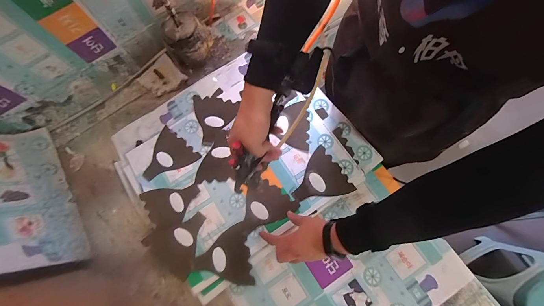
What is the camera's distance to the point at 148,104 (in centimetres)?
69.5

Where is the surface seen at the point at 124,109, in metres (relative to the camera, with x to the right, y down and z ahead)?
(-0.399, -0.117, 0.699)

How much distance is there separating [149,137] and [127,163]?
8.3 cm

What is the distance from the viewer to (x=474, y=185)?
329 millimetres

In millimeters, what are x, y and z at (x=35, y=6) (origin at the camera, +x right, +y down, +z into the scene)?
(-453, -280, 493)

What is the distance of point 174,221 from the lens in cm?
58.5

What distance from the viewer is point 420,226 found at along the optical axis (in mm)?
376

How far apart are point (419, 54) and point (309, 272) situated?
0.472 m

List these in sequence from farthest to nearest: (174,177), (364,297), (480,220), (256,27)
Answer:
(256,27) > (174,177) > (364,297) > (480,220)

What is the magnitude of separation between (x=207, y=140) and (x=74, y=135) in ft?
1.222

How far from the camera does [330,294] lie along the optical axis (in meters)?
0.553

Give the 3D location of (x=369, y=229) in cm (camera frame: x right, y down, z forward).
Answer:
(15.9, 12.5, 42.1)

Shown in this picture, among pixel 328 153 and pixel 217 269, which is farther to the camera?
pixel 328 153

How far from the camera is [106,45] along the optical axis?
63.5cm

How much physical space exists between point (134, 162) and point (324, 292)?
53.6cm

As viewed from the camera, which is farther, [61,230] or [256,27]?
[256,27]

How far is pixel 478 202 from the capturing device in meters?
0.325

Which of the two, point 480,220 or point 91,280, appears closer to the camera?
point 480,220

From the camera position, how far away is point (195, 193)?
1.986ft

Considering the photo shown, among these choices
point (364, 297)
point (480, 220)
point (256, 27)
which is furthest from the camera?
point (256, 27)

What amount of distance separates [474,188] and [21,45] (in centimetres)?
84.3

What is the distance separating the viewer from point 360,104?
0.557 m

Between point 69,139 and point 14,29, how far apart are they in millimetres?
277
